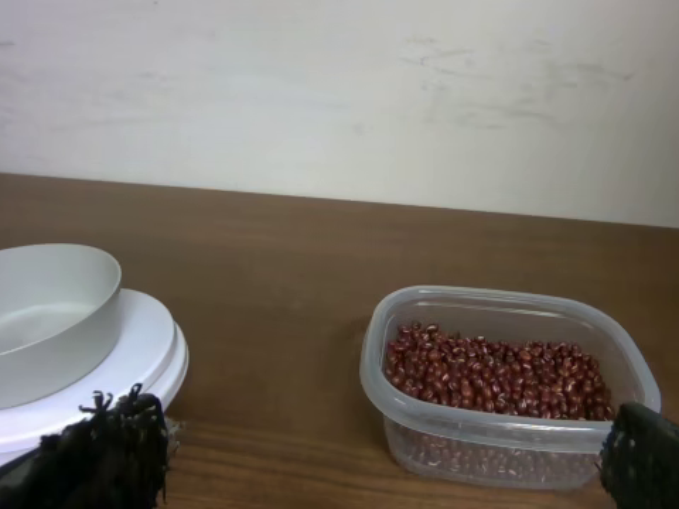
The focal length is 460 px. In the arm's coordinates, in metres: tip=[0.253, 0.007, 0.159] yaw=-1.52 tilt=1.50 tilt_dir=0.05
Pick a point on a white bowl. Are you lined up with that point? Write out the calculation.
White bowl: pixel (33, 294)
Going straight down, the gripper lands: below the image
Offset right in the image ≈ -0.244 m
Offset up in the image ≈ 0.194 m
Image right, in the arm's axes = (cos(yaw), sin(yaw)) = (cos(-1.52), sin(-1.52)) = (0.051, -0.999)
Image up, in the arm's axes = (-sin(yaw), cos(yaw)) = (0.999, 0.051)
Move = offset right × image right + offset up × image up = -0.244 × (0.051, -0.999) + 0.194 × (0.999, 0.051) = (0.181, 0.254) m
Goal = tip + move = (0.253, 0.007) + (0.181, 0.254) = (0.434, 0.261) m
Length of the move = √(0.181² + 0.254²) = 0.312 m
Lined up (within 0.02 m)? 0.312 ≥ 0.02, so no
